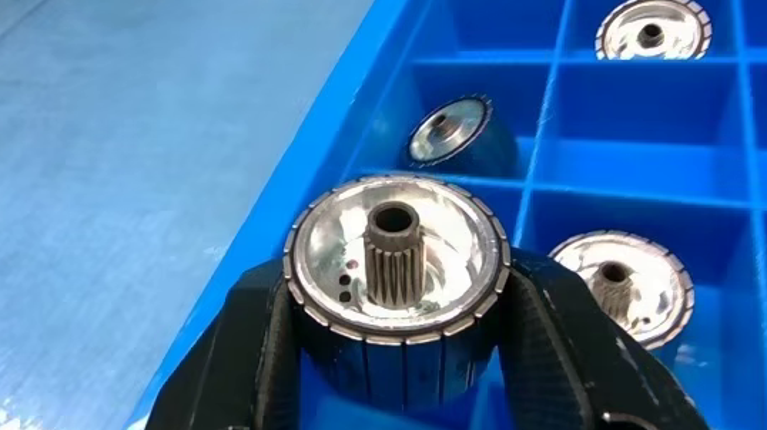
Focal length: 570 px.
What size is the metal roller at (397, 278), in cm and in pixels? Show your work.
Physical size ~ 3.9 cm
Edge pixels: (397, 177), (397, 407)
Apparent size = 407 - 177 = 230 px
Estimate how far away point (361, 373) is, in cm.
8.7
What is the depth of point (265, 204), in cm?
15.2
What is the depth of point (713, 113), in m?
0.184
